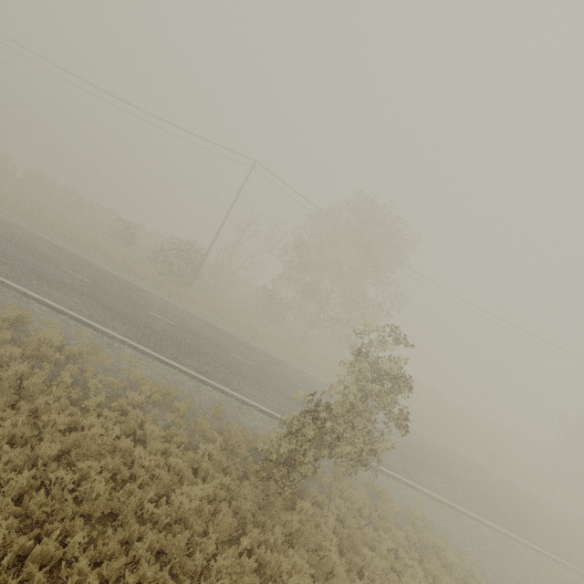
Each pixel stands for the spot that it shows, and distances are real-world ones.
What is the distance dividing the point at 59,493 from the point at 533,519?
23.2 m

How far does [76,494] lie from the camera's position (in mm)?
6219

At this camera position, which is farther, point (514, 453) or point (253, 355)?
point (514, 453)

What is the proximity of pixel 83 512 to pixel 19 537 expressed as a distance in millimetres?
1176

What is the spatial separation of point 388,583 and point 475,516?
867 cm

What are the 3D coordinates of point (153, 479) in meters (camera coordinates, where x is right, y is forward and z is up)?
(-3.33, 7.04, -4.52)

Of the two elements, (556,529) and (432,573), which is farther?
(556,529)

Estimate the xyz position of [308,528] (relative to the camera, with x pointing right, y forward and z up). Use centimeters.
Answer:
(46, 789, -640)

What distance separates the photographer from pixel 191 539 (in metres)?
6.67

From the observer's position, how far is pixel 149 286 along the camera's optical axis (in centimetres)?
2053

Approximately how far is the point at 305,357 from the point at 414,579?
49.6 ft

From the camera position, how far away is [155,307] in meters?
16.9

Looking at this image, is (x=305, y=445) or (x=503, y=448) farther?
(x=503, y=448)

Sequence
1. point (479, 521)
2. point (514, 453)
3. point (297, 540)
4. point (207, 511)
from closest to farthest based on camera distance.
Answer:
point (207, 511) < point (297, 540) < point (479, 521) < point (514, 453)

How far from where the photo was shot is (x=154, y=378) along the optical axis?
11.3 metres

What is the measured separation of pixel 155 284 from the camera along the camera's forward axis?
835 inches

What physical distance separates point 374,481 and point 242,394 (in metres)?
6.80

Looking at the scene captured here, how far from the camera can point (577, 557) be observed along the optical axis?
50.2ft

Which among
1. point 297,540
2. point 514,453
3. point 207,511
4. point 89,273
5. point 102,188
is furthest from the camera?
point 102,188

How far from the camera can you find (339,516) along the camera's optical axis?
9.54 meters

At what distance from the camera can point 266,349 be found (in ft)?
68.8
